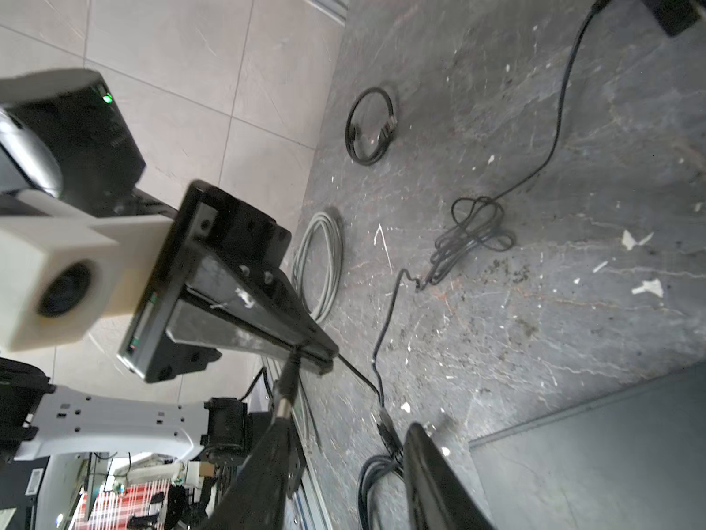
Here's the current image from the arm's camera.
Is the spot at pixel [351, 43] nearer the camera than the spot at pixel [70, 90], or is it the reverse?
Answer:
The spot at pixel [70, 90].
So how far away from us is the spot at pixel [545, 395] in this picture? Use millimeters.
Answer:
180 mm.
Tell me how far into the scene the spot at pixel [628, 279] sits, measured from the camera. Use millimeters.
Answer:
155 mm.
